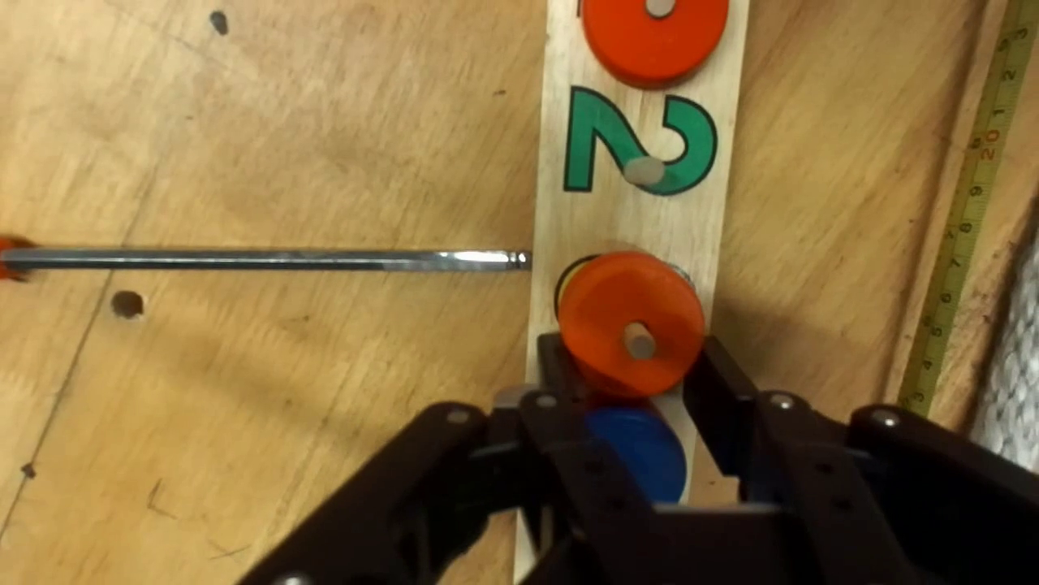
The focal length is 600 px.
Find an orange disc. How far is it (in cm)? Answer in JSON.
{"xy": [605, 300], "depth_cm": 15.1}
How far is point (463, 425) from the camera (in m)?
0.12
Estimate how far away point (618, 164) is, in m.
0.17
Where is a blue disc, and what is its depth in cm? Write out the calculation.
Position in the image: (646, 454)
Edges: (610, 406), (683, 491)
Span in pixels = √((683 - 610)² + (491 - 406)²) = 112 px
Actual span ≈ 2.9 cm
Depth = focal length × actual span / span in pixels = 600 × 2.9 / 112 = 15.5 cm
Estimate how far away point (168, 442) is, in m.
0.20
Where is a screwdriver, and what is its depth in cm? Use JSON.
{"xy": [283, 259], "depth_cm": 17.6}
